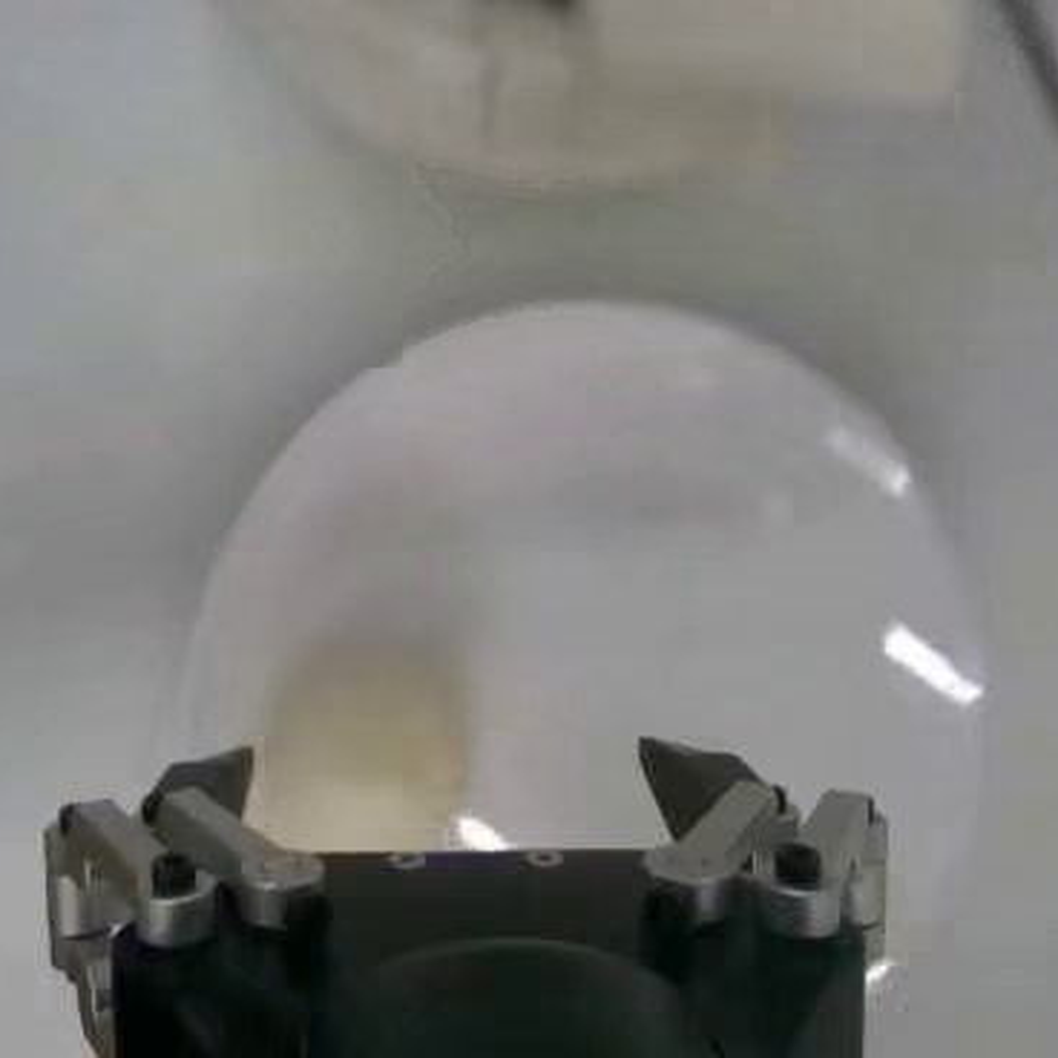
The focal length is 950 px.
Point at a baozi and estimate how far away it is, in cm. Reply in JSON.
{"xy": [363, 734], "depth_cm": 36.7}
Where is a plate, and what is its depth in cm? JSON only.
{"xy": [691, 544], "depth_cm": 38.0}
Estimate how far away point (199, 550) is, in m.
0.364
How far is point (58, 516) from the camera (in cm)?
35.7
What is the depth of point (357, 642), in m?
0.365
